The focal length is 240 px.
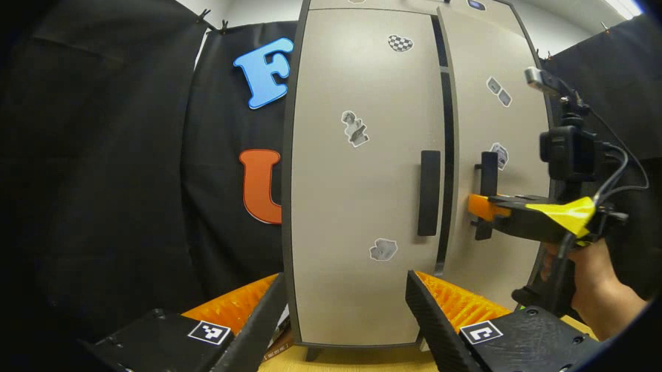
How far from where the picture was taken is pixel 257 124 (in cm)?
73.4

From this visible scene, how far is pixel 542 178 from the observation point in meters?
0.291

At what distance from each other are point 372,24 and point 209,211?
2.529 feet

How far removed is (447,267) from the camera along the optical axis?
296 millimetres

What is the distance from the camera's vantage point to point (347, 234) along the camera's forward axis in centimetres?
35.7

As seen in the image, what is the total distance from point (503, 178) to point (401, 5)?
0.414m

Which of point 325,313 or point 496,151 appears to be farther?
point 325,313

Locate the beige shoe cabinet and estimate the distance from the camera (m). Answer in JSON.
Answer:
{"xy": [362, 126], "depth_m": 0.342}

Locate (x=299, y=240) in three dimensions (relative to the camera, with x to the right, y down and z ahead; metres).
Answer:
(-0.050, 0.096, 0.362)

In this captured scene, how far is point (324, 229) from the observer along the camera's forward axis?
0.358 m

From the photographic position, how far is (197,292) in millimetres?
691

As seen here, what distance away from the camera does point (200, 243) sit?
74.3 centimetres

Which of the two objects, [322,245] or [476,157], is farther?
[322,245]

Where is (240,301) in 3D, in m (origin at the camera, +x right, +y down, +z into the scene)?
(-0.050, 0.070, 0.107)

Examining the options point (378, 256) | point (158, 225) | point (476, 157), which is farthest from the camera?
point (158, 225)

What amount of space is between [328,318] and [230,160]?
0.608 m

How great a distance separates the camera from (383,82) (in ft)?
1.098

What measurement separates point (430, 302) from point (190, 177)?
838mm
